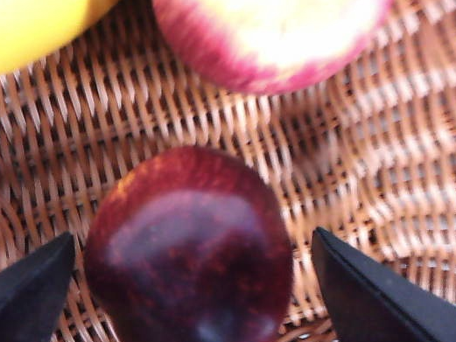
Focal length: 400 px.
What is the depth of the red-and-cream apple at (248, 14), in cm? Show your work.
Physical size ≈ 6.2 cm
Opposite edges: (155, 14), (387, 14)
Size in the image = 387 − 155 = 232 px
Depth = focal length × physical size / size in the image = 400 × 6.2 / 232 = 10.7 cm
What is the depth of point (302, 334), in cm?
15.6
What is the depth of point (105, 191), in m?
0.15
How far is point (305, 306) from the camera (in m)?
0.16
